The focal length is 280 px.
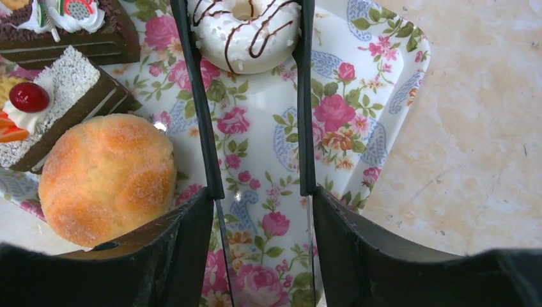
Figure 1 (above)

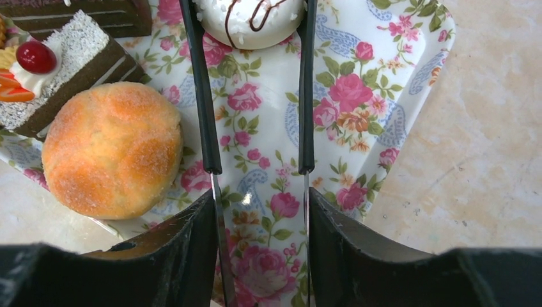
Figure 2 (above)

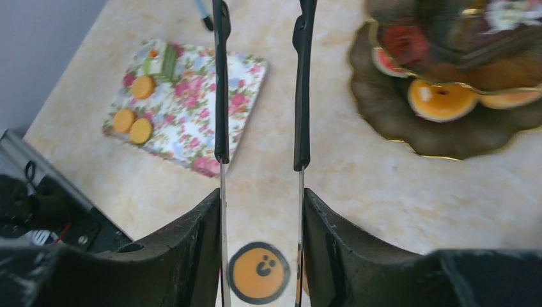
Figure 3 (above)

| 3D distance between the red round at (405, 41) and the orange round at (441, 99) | 113 mm |
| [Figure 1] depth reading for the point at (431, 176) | 178 mm |
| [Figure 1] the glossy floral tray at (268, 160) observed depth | 169 mm |
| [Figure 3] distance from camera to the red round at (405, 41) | 251 mm |
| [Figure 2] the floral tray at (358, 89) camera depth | 170 mm |
